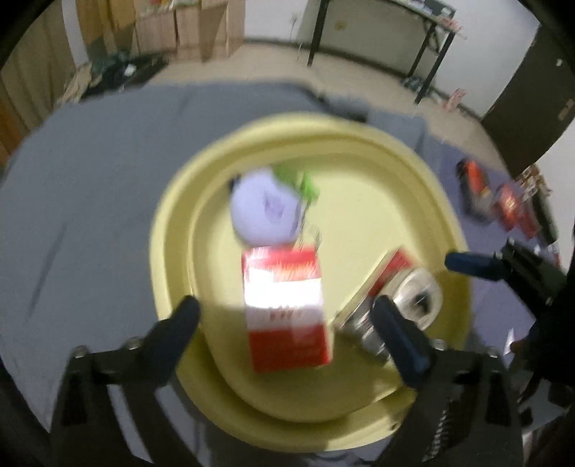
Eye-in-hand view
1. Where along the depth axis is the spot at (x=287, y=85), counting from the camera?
Estimated at 9.0 inches.
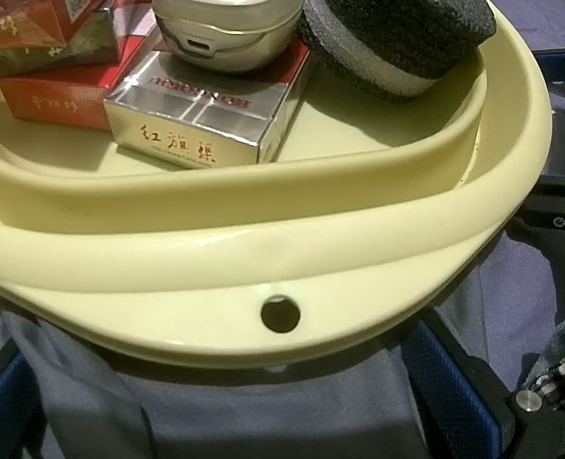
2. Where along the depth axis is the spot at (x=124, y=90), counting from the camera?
Estimated at 4.3 inches.
